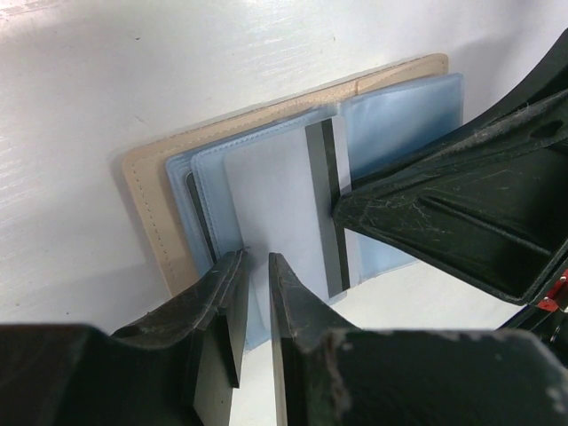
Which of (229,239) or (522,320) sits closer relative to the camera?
(229,239)

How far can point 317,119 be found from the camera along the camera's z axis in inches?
6.07

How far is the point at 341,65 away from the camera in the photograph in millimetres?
162

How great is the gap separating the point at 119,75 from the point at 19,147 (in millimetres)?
37

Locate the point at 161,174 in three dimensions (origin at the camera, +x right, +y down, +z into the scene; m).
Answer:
(-0.043, -0.014, 0.134)

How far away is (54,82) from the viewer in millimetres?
110

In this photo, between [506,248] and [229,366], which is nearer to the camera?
[229,366]

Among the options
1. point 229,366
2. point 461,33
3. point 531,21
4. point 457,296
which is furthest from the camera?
point 457,296

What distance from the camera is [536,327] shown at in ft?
1.178

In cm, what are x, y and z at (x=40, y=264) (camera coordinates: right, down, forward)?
(-8.1, 1.7, 12.3)

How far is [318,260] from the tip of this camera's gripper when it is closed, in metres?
0.038

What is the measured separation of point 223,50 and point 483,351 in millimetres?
128

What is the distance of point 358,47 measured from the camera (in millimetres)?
164

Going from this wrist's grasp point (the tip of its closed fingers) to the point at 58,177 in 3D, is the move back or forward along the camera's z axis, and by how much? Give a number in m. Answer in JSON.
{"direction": "back", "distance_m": 0.031}

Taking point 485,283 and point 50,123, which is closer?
point 50,123

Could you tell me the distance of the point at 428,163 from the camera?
153mm

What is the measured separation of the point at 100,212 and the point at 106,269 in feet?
0.071

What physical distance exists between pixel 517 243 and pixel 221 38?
5.20 inches

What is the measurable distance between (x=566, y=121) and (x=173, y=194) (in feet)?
0.442

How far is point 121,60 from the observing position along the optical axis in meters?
0.118

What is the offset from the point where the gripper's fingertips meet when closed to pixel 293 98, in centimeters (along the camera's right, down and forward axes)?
(1.5, -6.4, 0.5)

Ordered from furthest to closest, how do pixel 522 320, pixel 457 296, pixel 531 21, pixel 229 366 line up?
pixel 522 320 → pixel 457 296 → pixel 531 21 → pixel 229 366

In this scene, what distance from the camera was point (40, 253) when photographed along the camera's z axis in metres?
0.122

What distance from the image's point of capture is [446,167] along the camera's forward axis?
147mm

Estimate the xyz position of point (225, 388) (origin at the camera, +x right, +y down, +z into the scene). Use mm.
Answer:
(-15, 45, 98)

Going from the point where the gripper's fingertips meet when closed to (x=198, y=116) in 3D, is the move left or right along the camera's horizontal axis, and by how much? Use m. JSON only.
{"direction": "left", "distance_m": 0.020}

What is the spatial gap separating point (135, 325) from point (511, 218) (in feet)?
0.454
